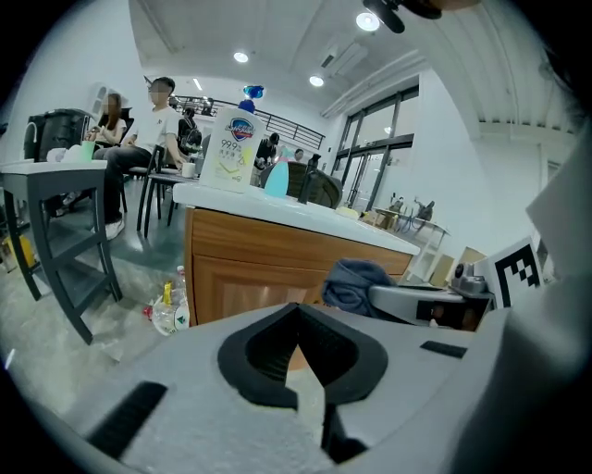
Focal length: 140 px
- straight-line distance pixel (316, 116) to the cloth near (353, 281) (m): 7.011
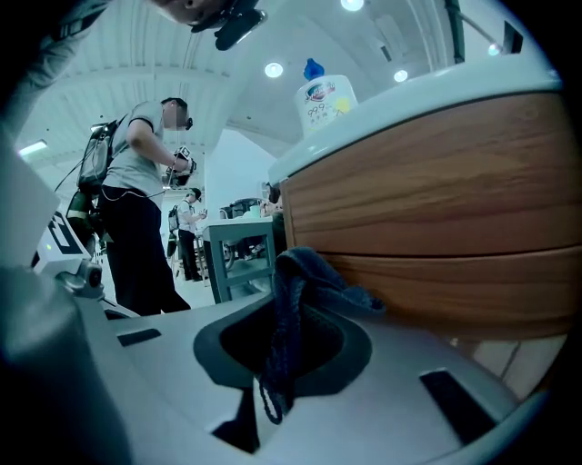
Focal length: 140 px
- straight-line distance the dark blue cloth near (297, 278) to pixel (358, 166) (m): 0.085
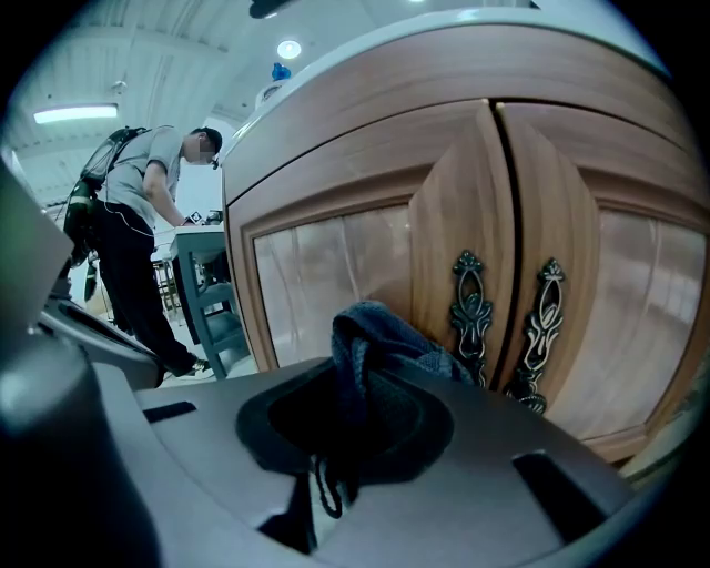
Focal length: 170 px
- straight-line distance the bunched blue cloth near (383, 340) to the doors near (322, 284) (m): 0.063
